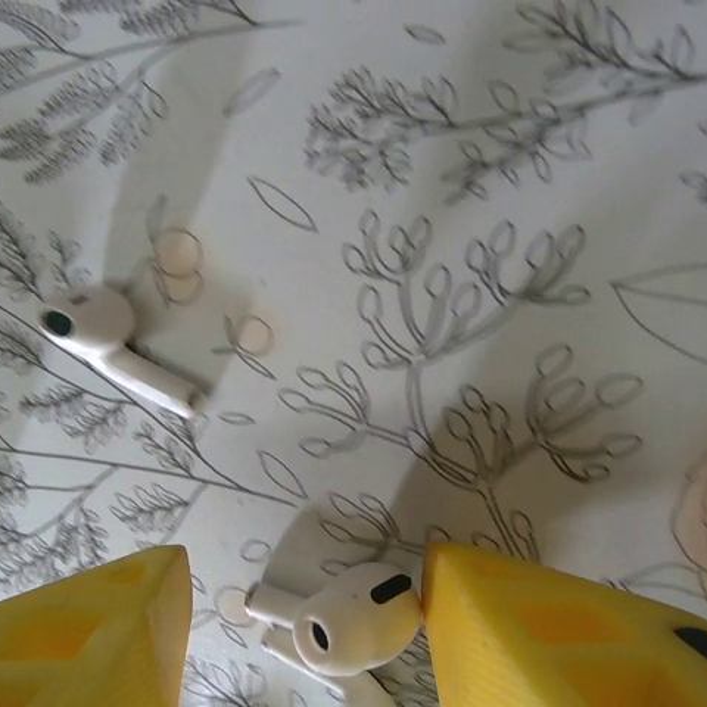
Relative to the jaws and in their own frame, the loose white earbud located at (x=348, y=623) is 0.6 cm to the right, 0.5 cm down and 0.6 cm back.
